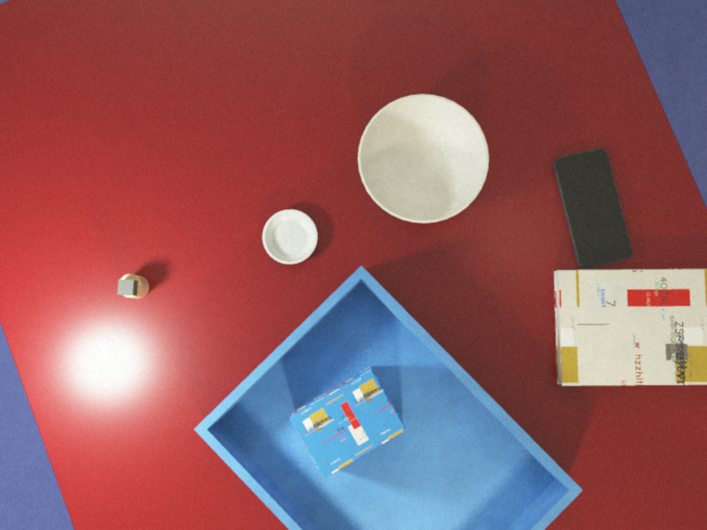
Range to the bowl at x=289, y=236? Tell me briefly. The bowl at x=289, y=236 sits 1.088 m from the camera.
Along the viewing direction, how far away is the phone at x=592, y=208? Answer in a sentence. Along the camera's viewing axis, the phone at x=592, y=208 is 1.083 m out.
Camera-to-box at x=347, y=422 range? Answer in a sentence. The camera sees the box at x=347, y=422 at a depth of 0.982 m.
